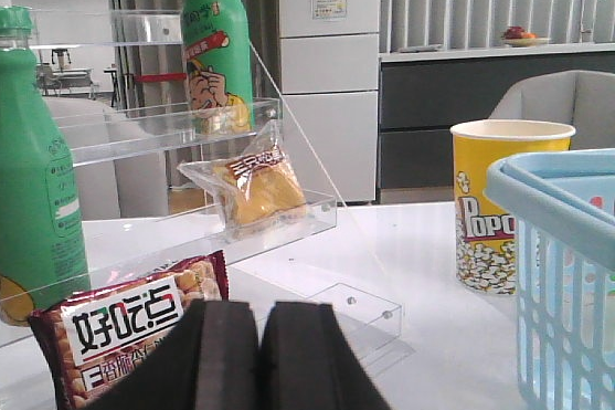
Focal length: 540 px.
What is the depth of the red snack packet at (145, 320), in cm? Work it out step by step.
Real size ≈ 13.5 cm
Opposite edges: (49, 364), (227, 283)
Apparent size = √((227 − 49)² + (364 − 283)²) = 196 px
Distance from the camera = focal length × real size ÷ apparent size = 540 × 13.5 ÷ 196 = 37.2 cm
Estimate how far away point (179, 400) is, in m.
0.079
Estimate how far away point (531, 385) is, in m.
0.394
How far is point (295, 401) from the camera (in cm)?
8.0
